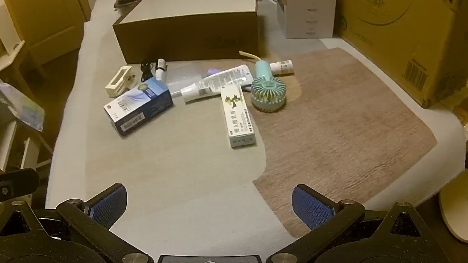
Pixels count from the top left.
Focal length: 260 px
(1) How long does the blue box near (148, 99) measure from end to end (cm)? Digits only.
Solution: 11.9
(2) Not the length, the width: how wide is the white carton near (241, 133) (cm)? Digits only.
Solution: 3.9
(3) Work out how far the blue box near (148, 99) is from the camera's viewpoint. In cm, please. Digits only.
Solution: 45.3
